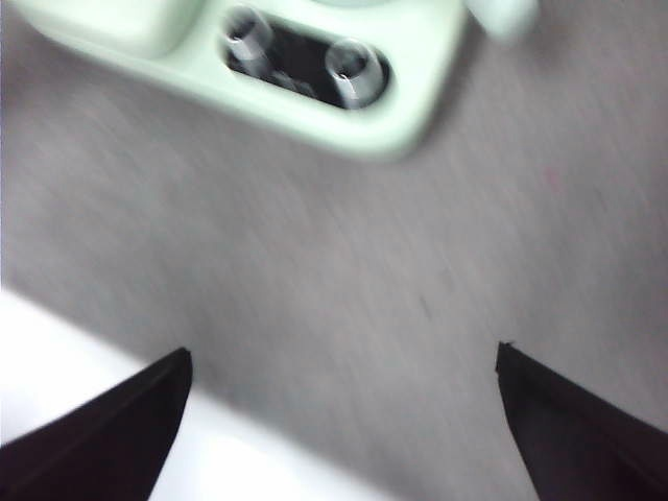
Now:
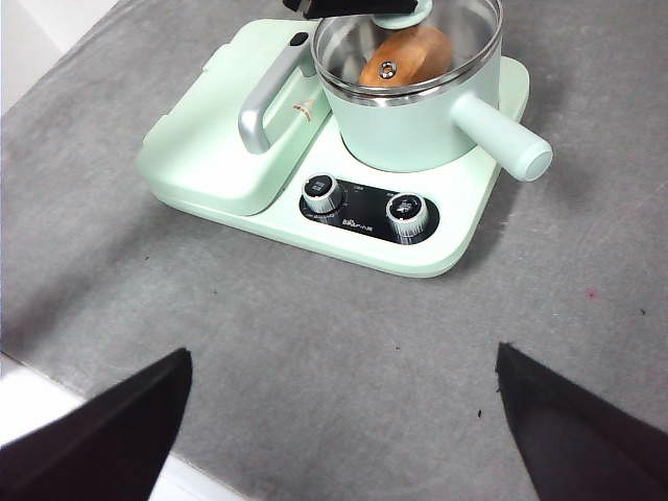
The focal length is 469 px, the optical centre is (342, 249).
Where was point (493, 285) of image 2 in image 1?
[448, 167]
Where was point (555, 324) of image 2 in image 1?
[508, 212]
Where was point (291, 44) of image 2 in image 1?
out of view
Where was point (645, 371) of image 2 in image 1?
[590, 264]
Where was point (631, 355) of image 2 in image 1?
[580, 248]
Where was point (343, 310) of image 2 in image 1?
[283, 190]
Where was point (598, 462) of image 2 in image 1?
on the gripper
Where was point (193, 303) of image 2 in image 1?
[106, 173]
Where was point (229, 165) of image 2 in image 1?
out of view
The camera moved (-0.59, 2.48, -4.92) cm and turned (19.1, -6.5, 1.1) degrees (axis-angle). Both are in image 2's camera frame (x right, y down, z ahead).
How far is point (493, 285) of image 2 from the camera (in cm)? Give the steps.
In image 1: (448, 167)
Lens distortion: small
With the camera's turn undone = (448, 167) rotated by (-19.1, 6.5, -1.1) degrees = (506, 322)
Parallax in y = 322 - 285 = 37 px
Pixels from centre = 322 - 249 = 73 px
Depth = (focal length * move down - pixels from centre * move ahead) / parallax = (469 * 2.48 - 73 * (-4.92)) / 37 = (1163.12 - (-359.16)) / 37 = 1522.28 / 37 = 41.1 cm
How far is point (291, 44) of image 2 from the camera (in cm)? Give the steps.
In image 1: out of view, so can't triangulate
Depth by eye: about 45.5 cm
